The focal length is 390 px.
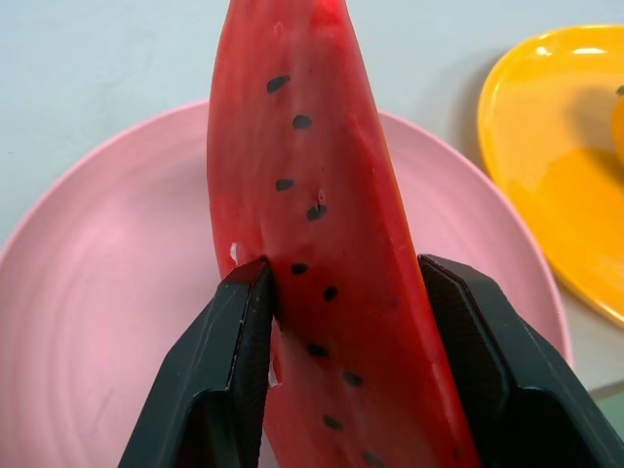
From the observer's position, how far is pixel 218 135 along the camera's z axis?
115 mm

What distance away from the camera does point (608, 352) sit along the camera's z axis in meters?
0.150

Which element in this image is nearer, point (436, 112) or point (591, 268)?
point (591, 268)

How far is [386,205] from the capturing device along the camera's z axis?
6.8cm

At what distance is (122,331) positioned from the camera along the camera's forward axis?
0.145m

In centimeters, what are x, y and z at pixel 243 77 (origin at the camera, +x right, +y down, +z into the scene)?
(-1.8, -4.1, 9.9)

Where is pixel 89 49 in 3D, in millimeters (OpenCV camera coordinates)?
(-133, -111, 225)

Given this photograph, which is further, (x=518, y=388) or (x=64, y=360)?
(x=64, y=360)

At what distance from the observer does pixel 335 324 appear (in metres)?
0.079

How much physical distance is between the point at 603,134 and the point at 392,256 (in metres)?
0.219

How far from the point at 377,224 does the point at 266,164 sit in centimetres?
3.7

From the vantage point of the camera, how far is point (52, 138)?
190mm

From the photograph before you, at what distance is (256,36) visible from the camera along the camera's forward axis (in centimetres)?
9.3

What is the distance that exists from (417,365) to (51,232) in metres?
0.154

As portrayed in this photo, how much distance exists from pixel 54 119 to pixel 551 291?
247 millimetres

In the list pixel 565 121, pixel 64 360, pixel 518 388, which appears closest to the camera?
pixel 518 388

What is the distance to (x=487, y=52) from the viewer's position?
24.6 centimetres

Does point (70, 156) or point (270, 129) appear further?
point (70, 156)

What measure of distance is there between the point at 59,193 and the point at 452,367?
0.529 ft

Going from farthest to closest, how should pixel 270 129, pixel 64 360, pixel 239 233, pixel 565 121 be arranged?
pixel 565 121
pixel 64 360
pixel 239 233
pixel 270 129

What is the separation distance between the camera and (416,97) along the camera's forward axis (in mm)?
221

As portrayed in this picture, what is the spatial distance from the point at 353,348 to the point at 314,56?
0.192 feet

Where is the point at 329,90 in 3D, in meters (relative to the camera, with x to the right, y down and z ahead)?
(0.003, -0.028, 0.074)
